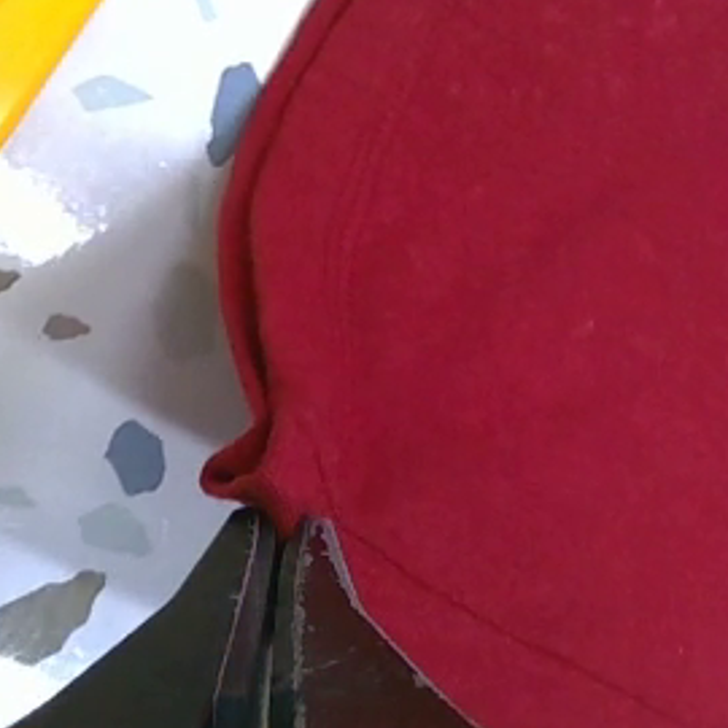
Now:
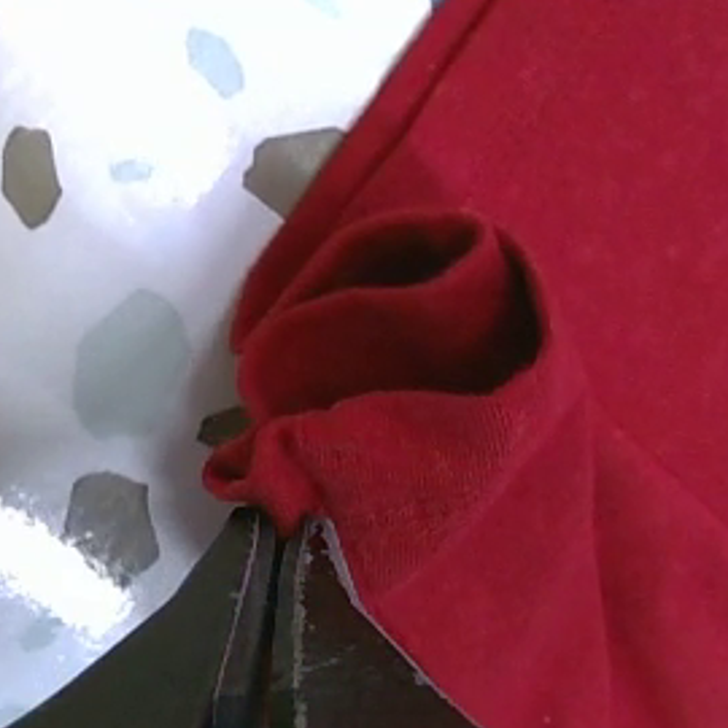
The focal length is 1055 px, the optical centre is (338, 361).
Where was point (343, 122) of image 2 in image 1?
[56, 578]
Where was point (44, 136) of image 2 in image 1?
out of view
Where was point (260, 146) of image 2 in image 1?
out of view
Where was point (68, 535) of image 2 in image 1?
out of view
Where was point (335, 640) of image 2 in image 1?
on the gripper
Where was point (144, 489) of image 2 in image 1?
out of view
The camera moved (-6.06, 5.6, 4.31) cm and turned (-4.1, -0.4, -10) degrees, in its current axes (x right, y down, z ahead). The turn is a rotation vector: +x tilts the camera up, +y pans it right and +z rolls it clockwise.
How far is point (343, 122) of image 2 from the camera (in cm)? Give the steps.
In image 1: (56, 578)
Lens distortion: small
With the camera's turn undone = (56, 578) rotated by (4.1, 0.4, 10) degrees = (40, 450)
Parallax in y = 450 - 122 = 328 px
Pixels from centre = 450 - 361 = 89 px
Depth = (focal length × move down - pixels from centre × move ahead) / parallax = (1055 × 5.6 - 89 × 4.31) / 328 = (5908 - 383.59) / 328 = 5524.41 / 328 = 16.8 cm
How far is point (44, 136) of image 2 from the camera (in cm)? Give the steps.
In image 1: out of view, so can't triangulate
Depth by eye ≈ 14.6 cm
